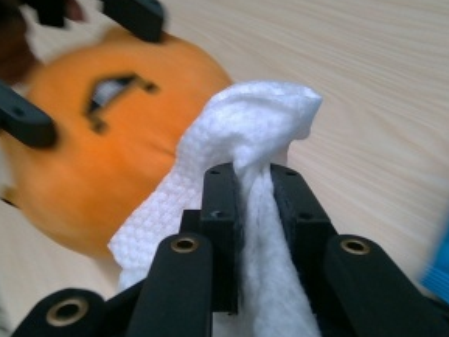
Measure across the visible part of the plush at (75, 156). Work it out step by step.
True span ≈ 9.4 cm
Edge pixels: (31, 220), (154, 44)
Span in pixels = √((154 − 31)² + (220 − 44)²) = 215 px
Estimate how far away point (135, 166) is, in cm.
11.1
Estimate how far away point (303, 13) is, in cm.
34.4
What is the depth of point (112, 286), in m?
0.187
